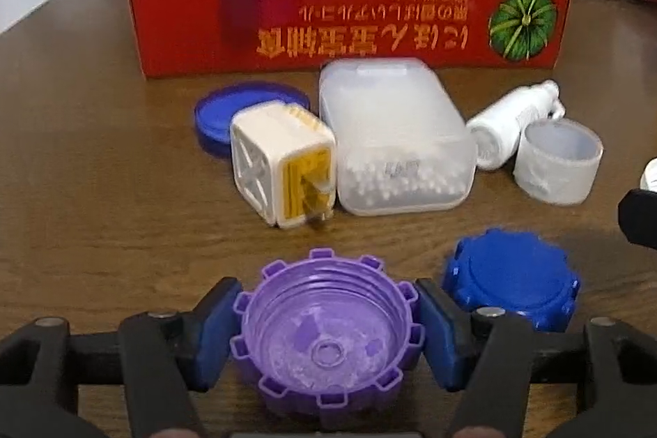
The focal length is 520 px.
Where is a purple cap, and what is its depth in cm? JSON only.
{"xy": [329, 337], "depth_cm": 14.1}
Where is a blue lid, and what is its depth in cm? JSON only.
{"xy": [511, 270], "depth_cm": 18.6}
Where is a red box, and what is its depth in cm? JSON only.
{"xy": [437, 0], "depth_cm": 35.8}
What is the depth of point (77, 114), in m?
0.329
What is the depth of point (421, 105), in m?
0.251
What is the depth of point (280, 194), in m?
0.220
